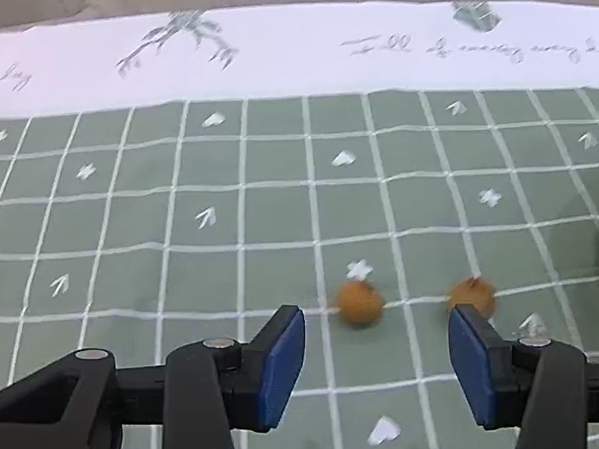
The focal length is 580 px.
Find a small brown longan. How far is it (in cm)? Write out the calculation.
Location: (357, 300)
Edge pixels: (336, 303), (384, 303)
Apparent span = 384 - 336 = 48 px
True span ≈ 2.6 cm
Distance from the camera = focal length · true span / apparent span = 580 · 2.6 / 48 = 31.4 cm
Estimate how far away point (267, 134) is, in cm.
42.8
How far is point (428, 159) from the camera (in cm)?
41.5
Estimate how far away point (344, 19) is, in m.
0.549
